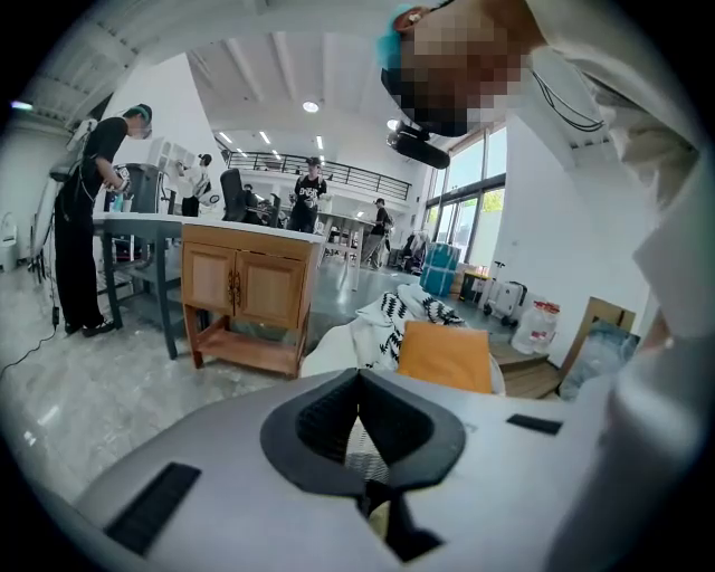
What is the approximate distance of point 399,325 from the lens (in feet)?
2.693

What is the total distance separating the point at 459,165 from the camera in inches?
156.26

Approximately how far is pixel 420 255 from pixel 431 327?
199.51 inches

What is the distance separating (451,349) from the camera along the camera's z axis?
1.993ft

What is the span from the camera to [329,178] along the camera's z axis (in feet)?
19.481

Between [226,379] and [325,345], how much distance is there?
565 mm

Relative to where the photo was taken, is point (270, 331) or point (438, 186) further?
point (438, 186)

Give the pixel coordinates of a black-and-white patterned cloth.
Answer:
(408, 307)

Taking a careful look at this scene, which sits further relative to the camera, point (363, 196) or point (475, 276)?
point (363, 196)

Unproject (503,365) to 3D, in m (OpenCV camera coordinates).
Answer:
(1.216, 0.666, 1.046)

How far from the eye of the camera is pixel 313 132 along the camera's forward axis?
16.074ft

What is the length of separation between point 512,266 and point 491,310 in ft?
3.010

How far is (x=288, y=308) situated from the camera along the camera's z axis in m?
0.641

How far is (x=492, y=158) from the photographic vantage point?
2774 millimetres

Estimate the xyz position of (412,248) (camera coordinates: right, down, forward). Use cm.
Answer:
(192.9, -123.7, 544.8)

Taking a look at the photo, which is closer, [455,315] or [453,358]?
[453,358]

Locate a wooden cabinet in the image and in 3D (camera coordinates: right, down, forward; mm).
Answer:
[247, 296], at (-433, 46, 609)

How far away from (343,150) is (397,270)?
5037 mm

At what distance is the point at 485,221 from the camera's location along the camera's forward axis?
10.373 ft
